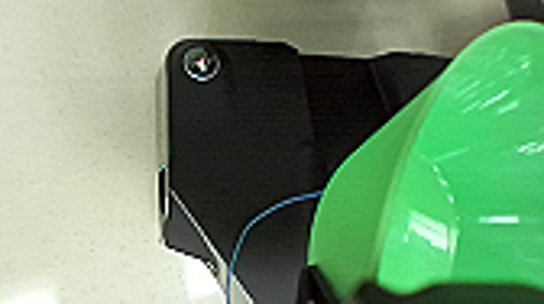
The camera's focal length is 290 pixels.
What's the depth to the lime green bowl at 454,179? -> 7.5 in.
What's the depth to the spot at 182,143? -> 16.2 in.
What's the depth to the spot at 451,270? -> 7.2 in.
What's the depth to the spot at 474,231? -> 7.4 in.
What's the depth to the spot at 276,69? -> 19.1 in.
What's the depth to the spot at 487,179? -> 7.2 in.
